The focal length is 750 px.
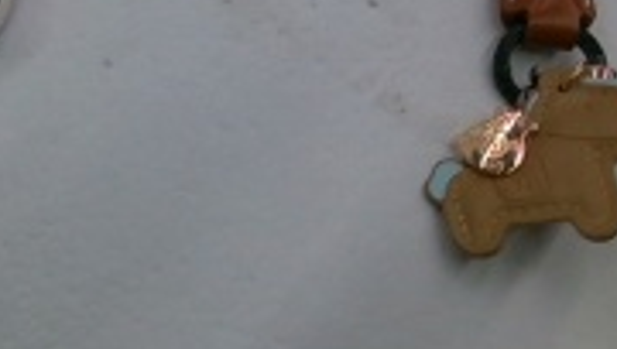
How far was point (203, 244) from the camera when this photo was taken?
0.171 m

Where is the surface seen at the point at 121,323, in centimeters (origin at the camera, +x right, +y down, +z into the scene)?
(-4.0, 3.2, 16.0)

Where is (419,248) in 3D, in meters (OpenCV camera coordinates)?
(0.025, 0.016, 0.180)

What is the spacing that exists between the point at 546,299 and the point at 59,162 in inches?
4.56

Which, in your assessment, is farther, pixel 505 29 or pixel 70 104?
pixel 505 29

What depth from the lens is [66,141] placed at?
17.5cm

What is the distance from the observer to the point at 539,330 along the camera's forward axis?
176 mm

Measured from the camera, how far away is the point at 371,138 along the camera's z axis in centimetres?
18.9

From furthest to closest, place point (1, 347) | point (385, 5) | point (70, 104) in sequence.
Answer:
point (385, 5), point (70, 104), point (1, 347)

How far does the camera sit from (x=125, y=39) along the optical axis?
18.9cm

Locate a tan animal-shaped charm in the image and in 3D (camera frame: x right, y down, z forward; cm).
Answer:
(539, 172), at (5.1, -0.1, 17.8)

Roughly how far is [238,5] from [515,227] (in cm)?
9.0

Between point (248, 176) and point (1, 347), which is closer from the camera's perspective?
point (1, 347)

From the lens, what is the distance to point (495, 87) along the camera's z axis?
20.2cm

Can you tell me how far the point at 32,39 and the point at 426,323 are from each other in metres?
0.118

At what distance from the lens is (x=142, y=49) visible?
18.9 centimetres

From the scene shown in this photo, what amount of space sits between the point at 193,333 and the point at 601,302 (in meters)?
0.092

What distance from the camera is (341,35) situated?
0.201m
